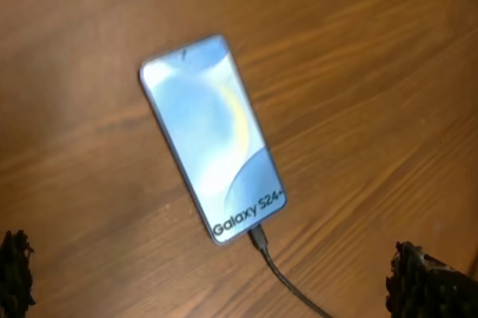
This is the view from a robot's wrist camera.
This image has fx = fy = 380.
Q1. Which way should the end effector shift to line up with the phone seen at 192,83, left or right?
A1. left

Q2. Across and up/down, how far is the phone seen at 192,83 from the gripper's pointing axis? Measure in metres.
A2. left 0.017 metres, down 0.025 metres

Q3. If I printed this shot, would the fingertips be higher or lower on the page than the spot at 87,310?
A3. higher

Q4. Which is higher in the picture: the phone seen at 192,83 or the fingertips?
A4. the phone seen at 192,83

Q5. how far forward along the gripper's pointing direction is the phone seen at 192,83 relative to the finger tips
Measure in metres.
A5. 0.211 metres

